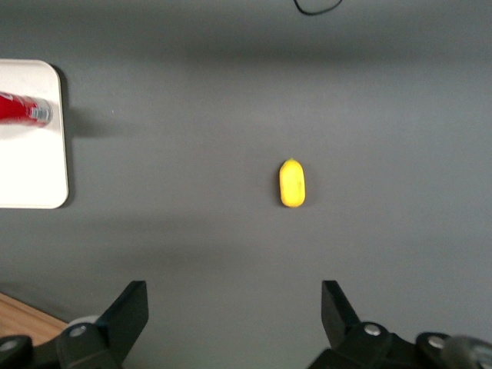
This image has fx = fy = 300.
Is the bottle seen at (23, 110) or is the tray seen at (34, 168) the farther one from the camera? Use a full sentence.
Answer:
Comparing how far the bottle seen at (23, 110) and the tray seen at (34, 168) are from the camera, the farther is the tray.
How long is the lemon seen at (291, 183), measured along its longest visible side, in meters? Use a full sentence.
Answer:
From one end to the other, the lemon seen at (291, 183) is roughly 0.087 meters.
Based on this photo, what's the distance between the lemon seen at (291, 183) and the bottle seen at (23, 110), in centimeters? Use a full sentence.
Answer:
Measured in 3D, the distance from the lemon seen at (291, 183) to the bottle seen at (23, 110) is 45.5 centimeters.
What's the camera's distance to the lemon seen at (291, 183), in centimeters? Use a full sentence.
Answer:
The distance between the lens and the lemon seen at (291, 183) is 52.0 centimeters.
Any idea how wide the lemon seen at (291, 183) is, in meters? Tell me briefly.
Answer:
Measured across, the lemon seen at (291, 183) comes to 0.046 meters.
